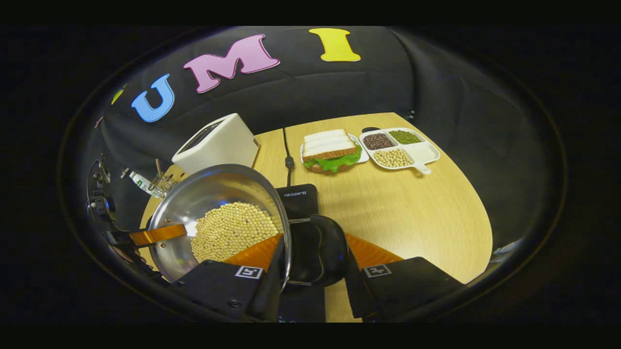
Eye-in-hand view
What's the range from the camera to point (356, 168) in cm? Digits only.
27.2

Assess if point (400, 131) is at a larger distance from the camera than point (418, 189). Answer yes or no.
Yes

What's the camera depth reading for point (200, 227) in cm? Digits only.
18.6

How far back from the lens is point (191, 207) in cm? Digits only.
19.2

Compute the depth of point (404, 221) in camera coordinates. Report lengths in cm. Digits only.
18.0

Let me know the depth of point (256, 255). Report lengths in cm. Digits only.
9.3

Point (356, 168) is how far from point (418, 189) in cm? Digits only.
13.1

